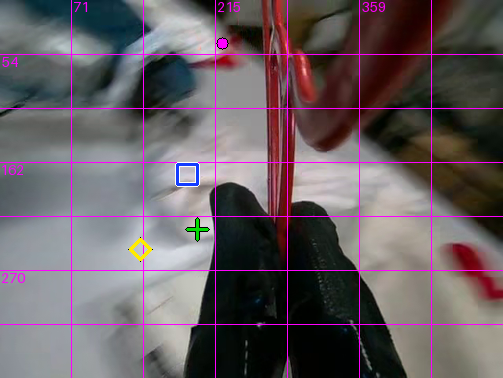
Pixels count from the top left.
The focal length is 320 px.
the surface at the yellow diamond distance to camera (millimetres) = 349
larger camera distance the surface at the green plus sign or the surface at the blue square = surface at the blue square
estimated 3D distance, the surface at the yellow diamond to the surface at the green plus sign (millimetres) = 71
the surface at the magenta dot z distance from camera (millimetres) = 789
